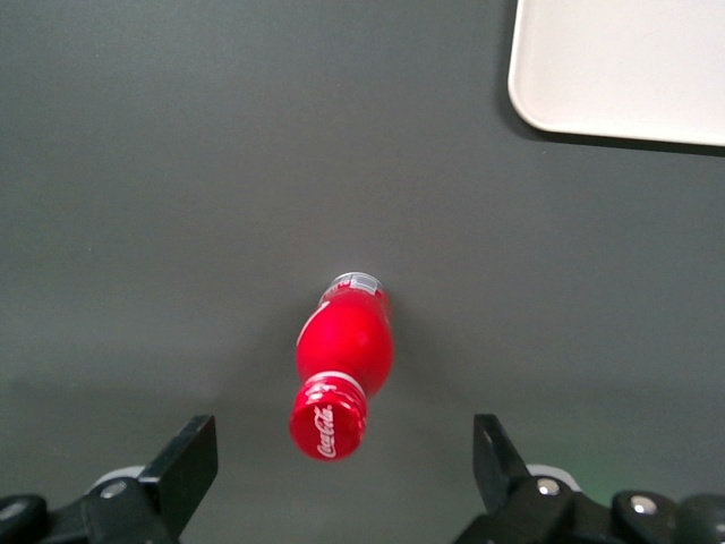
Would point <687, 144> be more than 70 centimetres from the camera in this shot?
no
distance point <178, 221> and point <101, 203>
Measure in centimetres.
Close to 5.9 centimetres.
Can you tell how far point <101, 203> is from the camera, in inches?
Its depth is about 12.7 inches.
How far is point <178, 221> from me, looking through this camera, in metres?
Its depth is about 0.326 metres.
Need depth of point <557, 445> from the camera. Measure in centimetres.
Its depth is about 35.6 centimetres.
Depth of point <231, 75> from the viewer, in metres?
0.308 metres.
